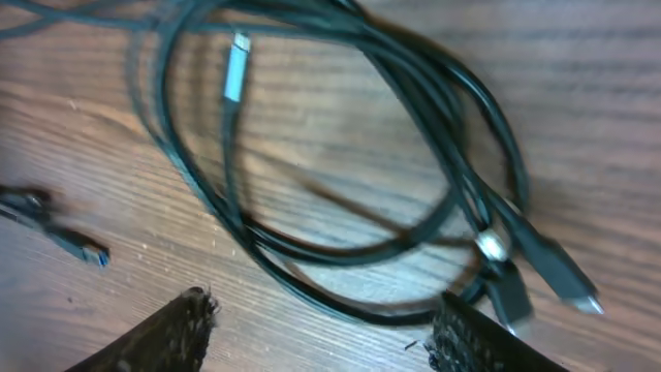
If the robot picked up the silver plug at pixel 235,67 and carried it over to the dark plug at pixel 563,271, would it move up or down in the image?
down
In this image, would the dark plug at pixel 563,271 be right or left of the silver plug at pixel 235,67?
right
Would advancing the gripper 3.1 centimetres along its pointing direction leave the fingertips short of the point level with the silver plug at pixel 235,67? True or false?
true
